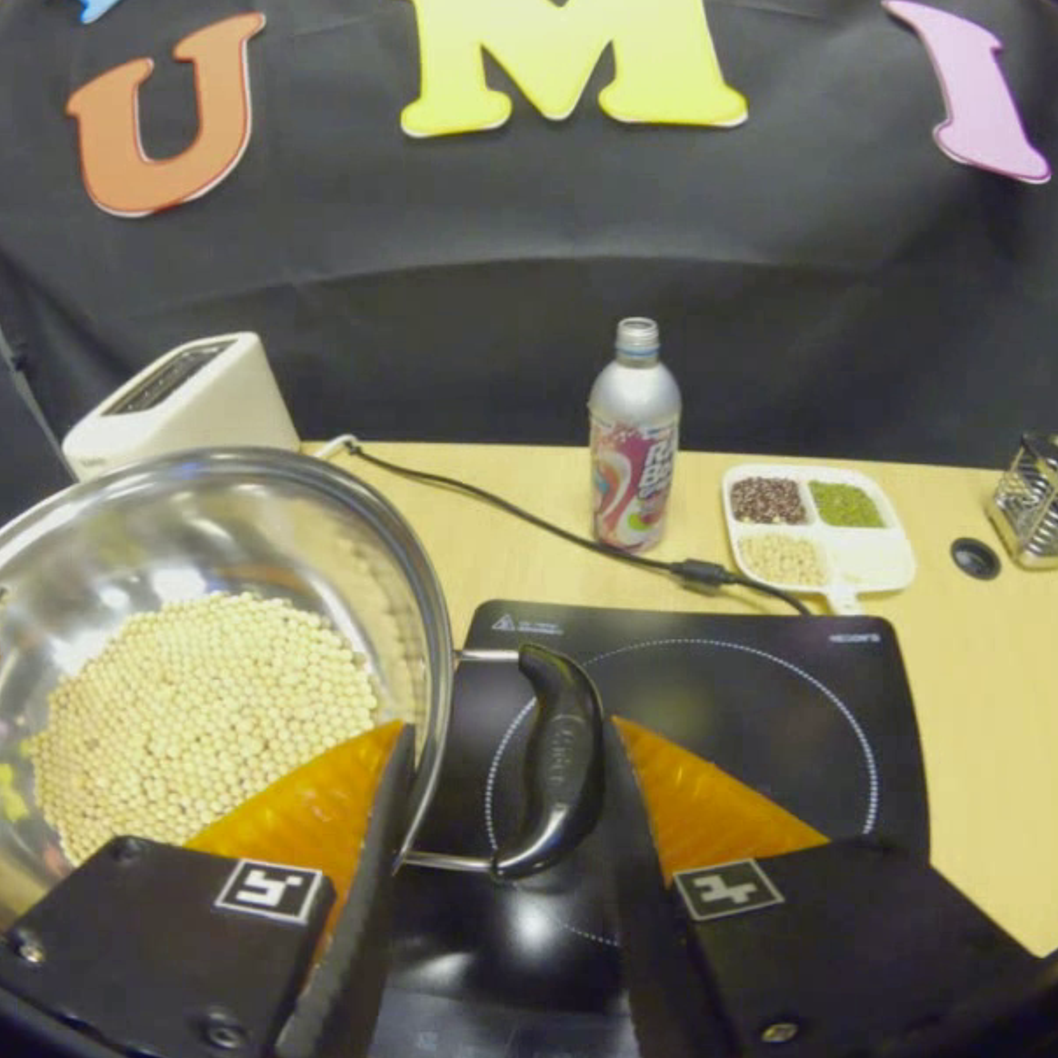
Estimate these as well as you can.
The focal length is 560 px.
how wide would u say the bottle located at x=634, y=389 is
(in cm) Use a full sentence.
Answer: The true width of the bottle located at x=634, y=389 is 6.1 cm.
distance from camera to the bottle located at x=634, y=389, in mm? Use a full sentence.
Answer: From where the picture was taken, the bottle located at x=634, y=389 is about 361 mm away.
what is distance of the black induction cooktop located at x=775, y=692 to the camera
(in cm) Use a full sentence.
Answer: The estimated depth of the black induction cooktop located at x=775, y=692 from the camera is 26.7 cm.
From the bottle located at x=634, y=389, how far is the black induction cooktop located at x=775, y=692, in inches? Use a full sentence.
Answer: Between the bottle located at x=634, y=389 and the black induction cooktop located at x=775, y=692, the distance is 9.2 in.
